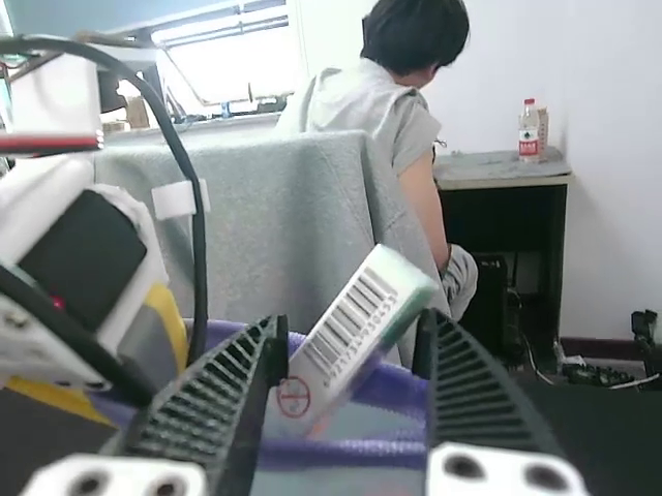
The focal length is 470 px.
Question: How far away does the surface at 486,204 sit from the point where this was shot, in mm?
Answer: ~1547mm

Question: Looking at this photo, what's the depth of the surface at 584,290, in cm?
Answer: ~158.7cm

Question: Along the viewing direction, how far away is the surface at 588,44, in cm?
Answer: ~139.6cm

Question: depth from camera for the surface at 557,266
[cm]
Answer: ~153.5cm

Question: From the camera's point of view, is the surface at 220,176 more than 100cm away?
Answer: no

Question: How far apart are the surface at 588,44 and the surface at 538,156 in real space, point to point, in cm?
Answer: ~34.9cm

